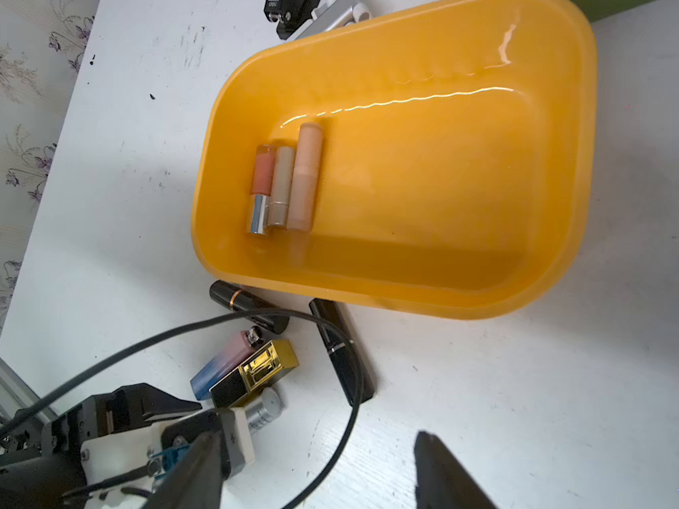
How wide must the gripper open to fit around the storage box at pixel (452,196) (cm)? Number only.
16.4
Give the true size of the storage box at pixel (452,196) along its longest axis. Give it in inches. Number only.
9.6
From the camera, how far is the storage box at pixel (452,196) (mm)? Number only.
232
